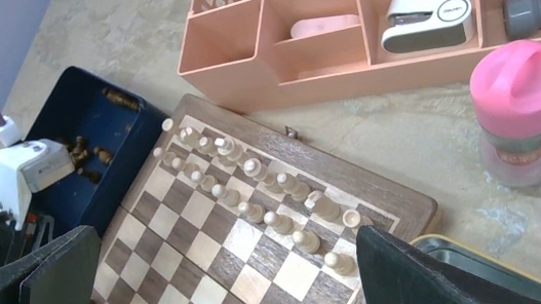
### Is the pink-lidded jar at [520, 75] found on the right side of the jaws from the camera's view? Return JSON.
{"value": true}

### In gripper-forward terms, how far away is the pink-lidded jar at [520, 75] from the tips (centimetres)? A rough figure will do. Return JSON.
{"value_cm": 9}

